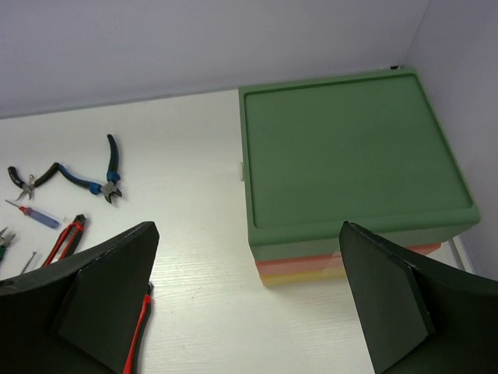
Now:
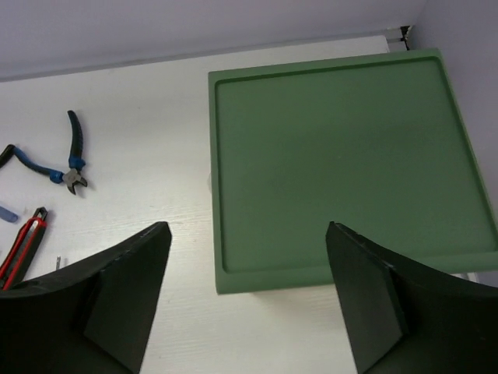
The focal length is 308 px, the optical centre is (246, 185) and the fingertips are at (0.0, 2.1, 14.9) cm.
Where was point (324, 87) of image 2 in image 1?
[330, 96]
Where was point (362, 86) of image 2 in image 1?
[358, 95]
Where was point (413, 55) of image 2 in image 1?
[396, 72]
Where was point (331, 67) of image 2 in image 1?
[334, 82]
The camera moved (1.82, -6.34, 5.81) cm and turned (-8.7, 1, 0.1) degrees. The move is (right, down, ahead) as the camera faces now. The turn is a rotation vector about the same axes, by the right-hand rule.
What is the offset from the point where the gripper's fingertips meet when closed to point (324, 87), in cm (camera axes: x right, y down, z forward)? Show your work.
Same point in image 1: (330, 96)
Lens distortion: small
Without the rotation = (330, 96) rotated by (8.7, -1, -0.1) degrees = (329, 43)
Disparity in y = 43 − 87 = -44 px
Pixels from centre = 43 − 185 = -142 px
Depth = (focal length × move down − pixels from centre × move ahead) ÷ disparity = (308 × (-6.34) − (-142) × 5.81) ÷ (-44) = (-1952.72 − (-825.02)) ÷ (-44) = -1127.7 ÷ (-44) = 25.6 cm
Right of the camera ≈ 6.6 cm
Down from the camera ≈ -8.2 cm
Offset = (right, down, depth) − fingertips = (6.6, -8.2, 25.6) − (0.0, 2.1, 14.9) = (6.6, -10.3, 10.7) cm
Between the fingers? no
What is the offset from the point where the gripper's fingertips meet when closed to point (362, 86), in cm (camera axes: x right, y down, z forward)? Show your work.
Same point in image 1: (358, 95)
Lens distortion: small
Without the rotation = (358, 95) rotated by (8.7, -1, -0.1) degrees = (358, 42)
Disparity in y = 42 − 86 = -44 px
Pixels from centre = 42 − 185 = -143 px
Depth = (focal length × move down − pixels from centre × move ahead) ÷ disparity = (308 × (-6.34) − (-143) × 5.81) ÷ (-44) = (-1952.72 − (-830.83)) ÷ (-44) = -1121.89 ÷ (-44) = 25.5 cm
Right of the camera = (x − centre x) × depth ÷ focal length = (362 − 246) × 25.5 ÷ 308 = 9.6 cm
Down from the camera = (y − centre y) × depth ÷ focal length = (86 − 185) × 25.5 ÷ 308 = -8.2 cm
Offset = (right, down, depth) − fingertips = (9.6, -8.2, 25.5) − (0.0, 2.1, 14.9) = (9.6, -10.3, 10.6) cm
Between the fingers? no
